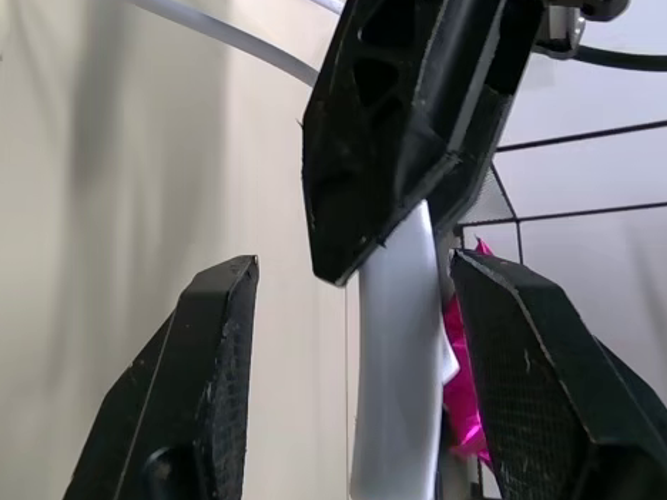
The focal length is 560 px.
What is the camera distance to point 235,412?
8.4 centimetres

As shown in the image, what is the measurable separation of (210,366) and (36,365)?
0.284ft

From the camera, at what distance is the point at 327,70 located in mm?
94

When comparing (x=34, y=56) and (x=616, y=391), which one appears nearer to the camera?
(x=616, y=391)

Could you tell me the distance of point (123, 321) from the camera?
16.3 cm

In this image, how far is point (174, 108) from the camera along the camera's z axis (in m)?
0.198

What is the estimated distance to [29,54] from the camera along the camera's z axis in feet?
0.458

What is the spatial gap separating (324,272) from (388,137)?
0.024m

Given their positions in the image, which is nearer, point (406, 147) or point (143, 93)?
point (406, 147)

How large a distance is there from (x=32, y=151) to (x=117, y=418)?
0.101 metres

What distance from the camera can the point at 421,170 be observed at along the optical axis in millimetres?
85

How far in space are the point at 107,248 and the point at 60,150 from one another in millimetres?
31

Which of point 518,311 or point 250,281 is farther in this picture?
point 250,281

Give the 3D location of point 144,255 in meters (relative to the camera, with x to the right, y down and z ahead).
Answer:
(-0.060, 0.002, 0.176)

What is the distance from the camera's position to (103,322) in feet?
0.508

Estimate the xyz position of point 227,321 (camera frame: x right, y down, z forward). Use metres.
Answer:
(-0.015, 0.010, 0.080)

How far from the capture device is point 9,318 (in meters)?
0.127

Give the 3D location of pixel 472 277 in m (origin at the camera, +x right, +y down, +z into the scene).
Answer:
(0.024, 0.005, 0.102)

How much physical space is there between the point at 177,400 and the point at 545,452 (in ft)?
0.141

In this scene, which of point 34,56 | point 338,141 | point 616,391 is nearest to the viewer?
point 616,391

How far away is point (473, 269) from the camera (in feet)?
0.332

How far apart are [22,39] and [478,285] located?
0.128 m

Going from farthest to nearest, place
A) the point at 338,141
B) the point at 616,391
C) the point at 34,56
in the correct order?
1. the point at 34,56
2. the point at 338,141
3. the point at 616,391
